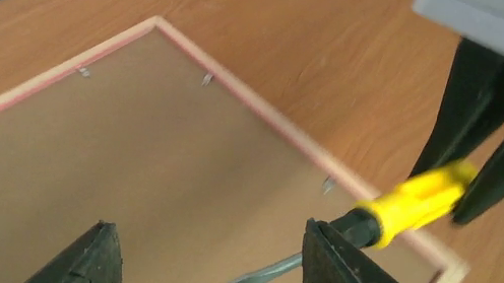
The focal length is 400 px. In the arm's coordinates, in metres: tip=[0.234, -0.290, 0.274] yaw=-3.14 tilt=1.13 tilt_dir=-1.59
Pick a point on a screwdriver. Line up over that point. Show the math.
Screwdriver: pixel (413, 198)
Spot straight below the gripper: below the image
Gap right in the image ≈ 0.086 m
Gap up in the image ≈ 0.041 m
Image right, in the arm's axes = (cos(yaw), sin(yaw)) = (cos(-3.14), sin(-3.14)) = (-1.000, -0.002)
Image up, in the arm's axes = (-sin(yaw), cos(yaw)) = (0.002, -1.000)
Move = gap right × image right + gap up × image up = 0.086 × (-1.000, -0.002) + 0.041 × (0.002, -1.000) = (-0.086, -0.041) m
Target = tip + move = (0.234, -0.290) + (-0.086, -0.041) = (0.148, -0.331) m
Length of the move = √((-0.086)² + (-0.041)²) = 0.095 m
Lined up to begin with (within 0.02 m)? 0.095 ≥ 0.02, so no
